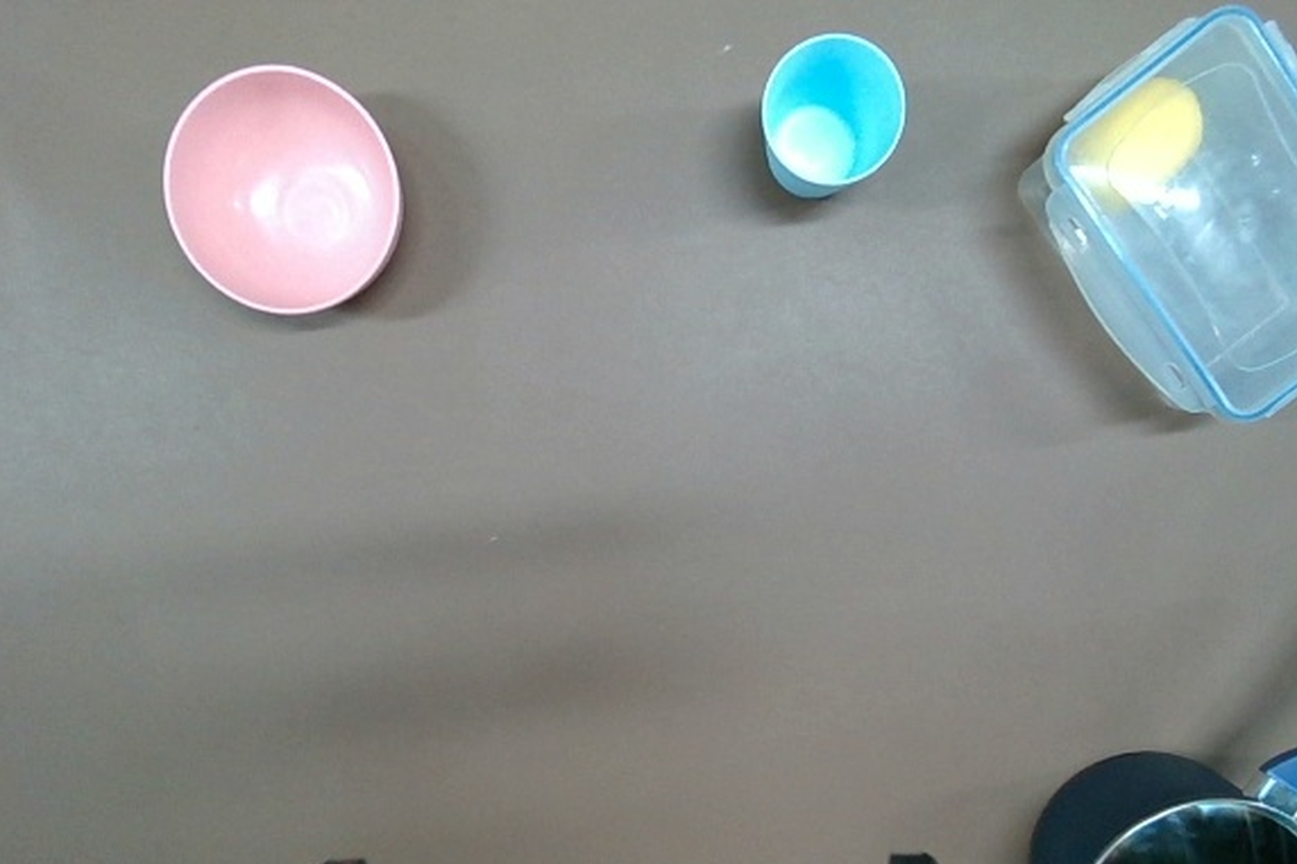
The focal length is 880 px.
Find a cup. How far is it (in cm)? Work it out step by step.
Location: (835, 89)
Opposite edges: (763, 116), (903, 116)
Size in the image = 903 - 763 = 140 px
Real size ~ 8.2 cm
Depth = focal length * real size / size in the image = 880 * 8.2 / 140 = 51.5 cm
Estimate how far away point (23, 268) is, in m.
0.560
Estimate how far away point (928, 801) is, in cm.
61.8
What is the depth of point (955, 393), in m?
0.570
